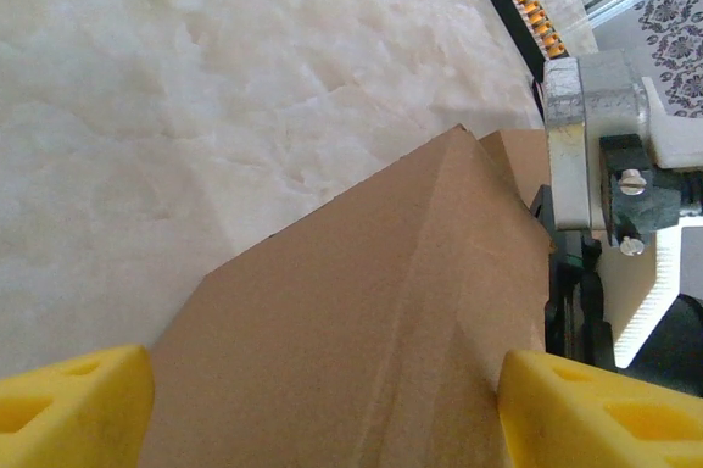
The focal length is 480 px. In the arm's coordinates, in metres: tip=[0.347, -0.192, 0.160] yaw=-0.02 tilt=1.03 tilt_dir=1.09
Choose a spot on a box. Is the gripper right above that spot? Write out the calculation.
Box: pixel (334, 357)
Spot straight below the gripper: (326, 372)
Gap right in the image ≈ 0.004 m
Gap up in the image ≈ 0.003 m
Image right, in the arm's axes = (cos(yaw), sin(yaw)) = (cos(-0.02), sin(-0.02)) = (1.000, -0.020)
Image up, in the arm's axes = (-sin(yaw), cos(yaw)) = (0.020, 1.000)
Move = gap right · image right + gap up · image up = 0.004 · (1.000, -0.020) + 0.003 · (0.020, 1.000) = (0.004, 0.003) m
New position = tip + move = (0.347, -0.192) + (0.004, 0.003) = (0.351, -0.189) m
Distance to move = √(0.004² + 0.003²) = 0.005 m
Lined up (within 0.02 m)? 0.005 < 0.02, so yes
